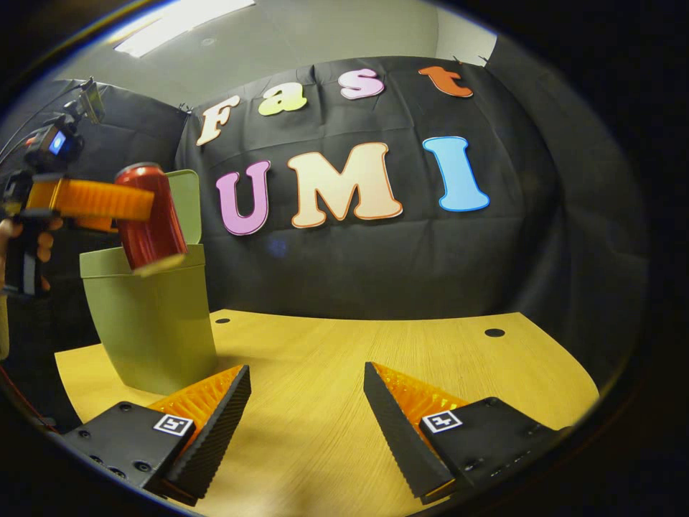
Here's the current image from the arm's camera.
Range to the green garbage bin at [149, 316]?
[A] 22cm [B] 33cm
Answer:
A
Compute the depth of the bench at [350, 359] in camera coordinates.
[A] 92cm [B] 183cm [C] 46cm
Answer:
C
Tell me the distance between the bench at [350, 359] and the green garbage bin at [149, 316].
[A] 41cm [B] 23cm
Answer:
A
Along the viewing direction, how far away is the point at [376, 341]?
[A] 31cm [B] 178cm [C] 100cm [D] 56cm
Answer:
D
